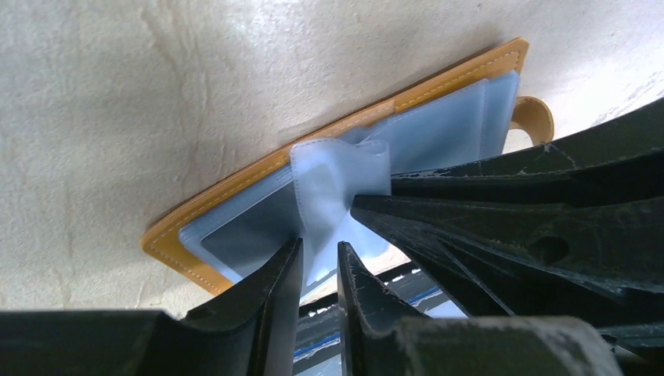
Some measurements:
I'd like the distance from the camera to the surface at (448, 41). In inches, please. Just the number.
4.7
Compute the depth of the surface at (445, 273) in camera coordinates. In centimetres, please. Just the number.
13.7
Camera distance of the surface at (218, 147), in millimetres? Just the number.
106
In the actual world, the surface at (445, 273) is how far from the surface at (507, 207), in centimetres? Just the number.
4.6
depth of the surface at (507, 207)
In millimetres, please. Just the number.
101
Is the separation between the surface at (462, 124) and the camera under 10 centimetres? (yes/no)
No.
